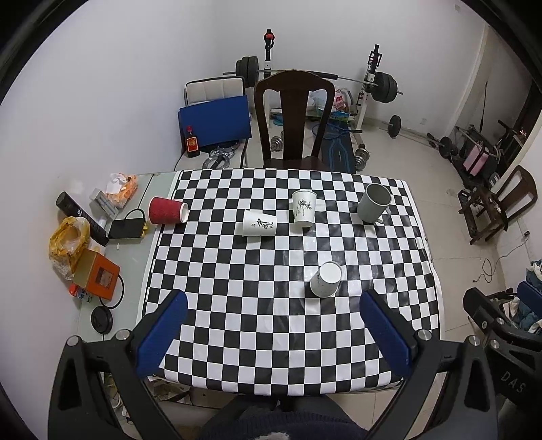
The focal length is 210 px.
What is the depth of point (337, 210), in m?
0.620
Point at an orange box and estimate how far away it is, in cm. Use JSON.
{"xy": [97, 274], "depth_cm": 41.1}
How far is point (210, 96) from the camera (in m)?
1.100
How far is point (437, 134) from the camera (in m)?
2.017
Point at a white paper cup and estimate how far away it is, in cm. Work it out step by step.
Position in the image: (304, 199)
Edges: (304, 189), (304, 227)
Apparent size = 227 - 189 = 38 px
Physical size ≈ 10.5 cm
Depth = focal length * physical size / apparent size = 210 * 10.5 / 38 = 58.0 cm
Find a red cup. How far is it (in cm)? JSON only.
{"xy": [164, 211], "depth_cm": 54.7}
